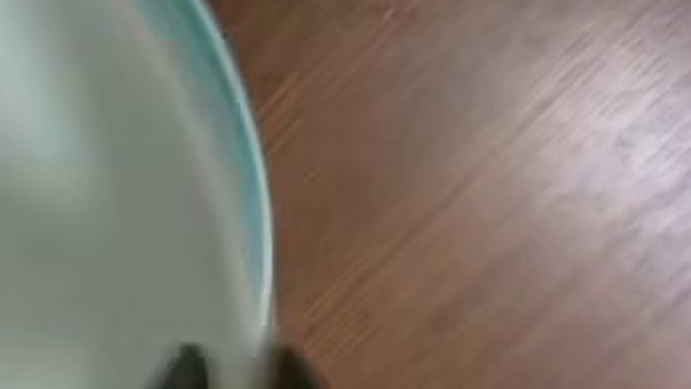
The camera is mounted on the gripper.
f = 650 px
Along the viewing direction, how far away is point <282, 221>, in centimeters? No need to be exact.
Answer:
17
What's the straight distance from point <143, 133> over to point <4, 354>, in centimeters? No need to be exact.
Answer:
7
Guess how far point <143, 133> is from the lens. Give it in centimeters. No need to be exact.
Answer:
15
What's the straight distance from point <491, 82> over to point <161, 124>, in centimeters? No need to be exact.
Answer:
9
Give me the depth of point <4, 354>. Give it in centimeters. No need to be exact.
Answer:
16
